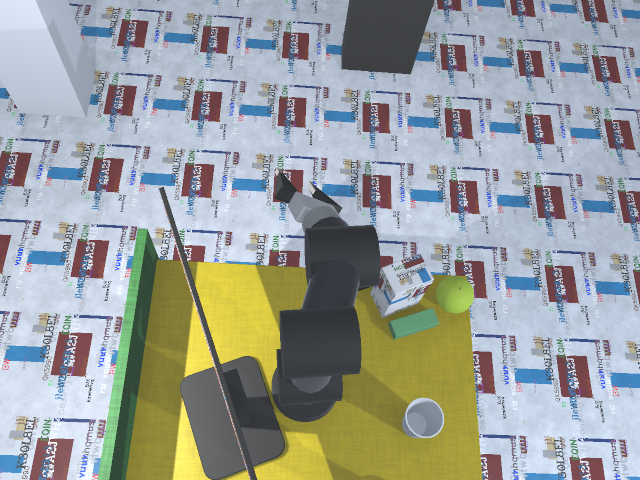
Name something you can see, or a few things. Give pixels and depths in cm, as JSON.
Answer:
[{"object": "block", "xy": [413, 323], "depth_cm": 140.6}, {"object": "cup", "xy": [423, 419], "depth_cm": 134.5}]

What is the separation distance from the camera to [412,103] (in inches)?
107.71

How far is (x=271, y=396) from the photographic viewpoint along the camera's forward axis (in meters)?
1.344

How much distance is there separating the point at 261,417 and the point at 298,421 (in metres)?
0.077

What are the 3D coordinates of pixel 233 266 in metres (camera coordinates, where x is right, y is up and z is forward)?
(-0.198, -0.061, 1.458)

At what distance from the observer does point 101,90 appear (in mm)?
2636

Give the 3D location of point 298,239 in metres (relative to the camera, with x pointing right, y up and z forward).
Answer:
(-0.082, 0.002, 2.428)

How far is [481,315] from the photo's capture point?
2.361m

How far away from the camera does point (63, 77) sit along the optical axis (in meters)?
2.342

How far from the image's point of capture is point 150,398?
1.322 meters

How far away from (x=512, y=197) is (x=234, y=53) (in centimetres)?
133.4

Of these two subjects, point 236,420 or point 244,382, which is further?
point 244,382

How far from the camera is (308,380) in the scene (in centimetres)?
109.0

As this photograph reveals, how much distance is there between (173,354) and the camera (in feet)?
4.474

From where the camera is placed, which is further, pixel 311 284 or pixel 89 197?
pixel 89 197

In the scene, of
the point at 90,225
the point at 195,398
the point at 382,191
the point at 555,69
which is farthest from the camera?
the point at 555,69

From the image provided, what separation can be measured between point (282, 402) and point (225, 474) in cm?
20.9

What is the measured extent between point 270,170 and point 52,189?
837mm
